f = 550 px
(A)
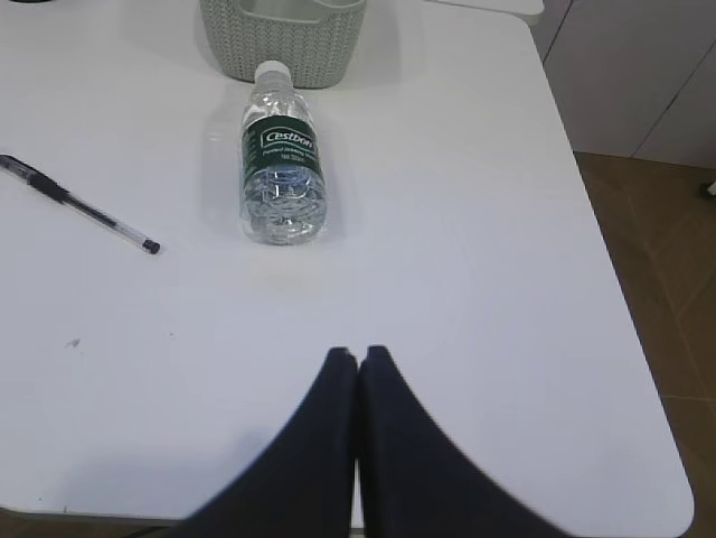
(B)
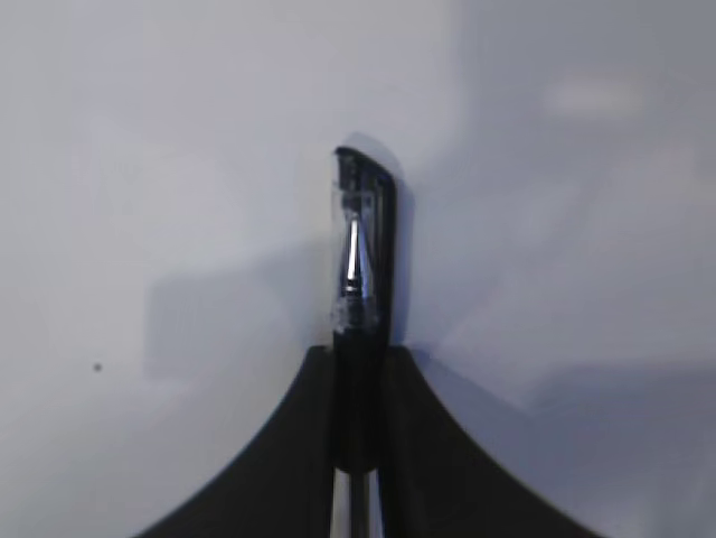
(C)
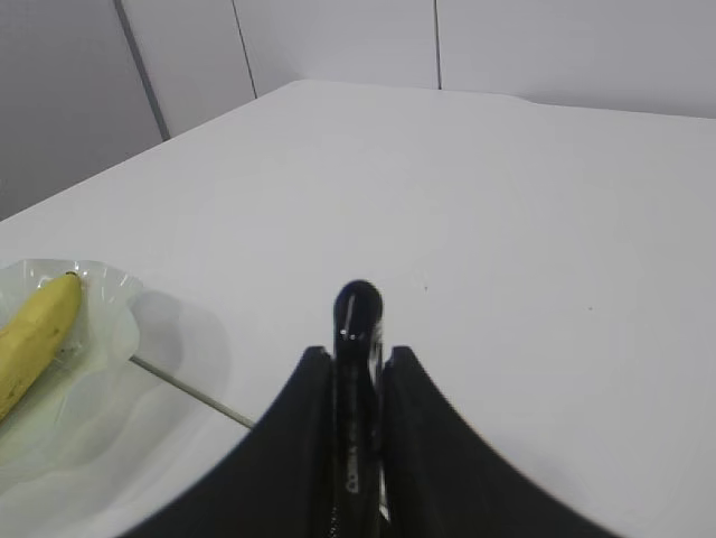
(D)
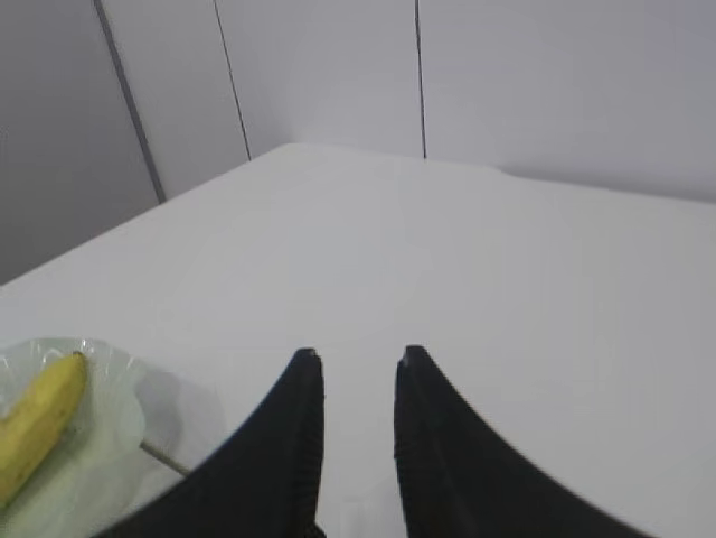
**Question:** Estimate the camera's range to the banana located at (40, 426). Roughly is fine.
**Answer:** Approx. 0.42 m

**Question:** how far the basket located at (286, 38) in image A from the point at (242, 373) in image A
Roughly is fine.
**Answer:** Approx. 0.29 m

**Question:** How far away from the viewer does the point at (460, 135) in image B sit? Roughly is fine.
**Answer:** Approx. 0.12 m

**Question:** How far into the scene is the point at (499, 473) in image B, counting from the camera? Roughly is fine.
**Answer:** Approx. 0.07 m

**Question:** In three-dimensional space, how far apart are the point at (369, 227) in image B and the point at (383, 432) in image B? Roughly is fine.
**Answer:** Approx. 0.04 m

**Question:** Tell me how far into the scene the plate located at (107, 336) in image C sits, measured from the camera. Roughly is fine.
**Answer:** Approx. 0.40 m

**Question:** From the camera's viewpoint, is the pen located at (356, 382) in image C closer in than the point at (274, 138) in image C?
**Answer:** Yes

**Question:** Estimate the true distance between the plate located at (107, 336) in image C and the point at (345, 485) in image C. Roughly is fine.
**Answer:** Approx. 0.35 m

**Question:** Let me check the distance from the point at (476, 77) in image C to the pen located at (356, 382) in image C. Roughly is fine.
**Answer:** Approx. 0.78 m

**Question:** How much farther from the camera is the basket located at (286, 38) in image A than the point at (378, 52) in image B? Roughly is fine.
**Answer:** 0.37 m

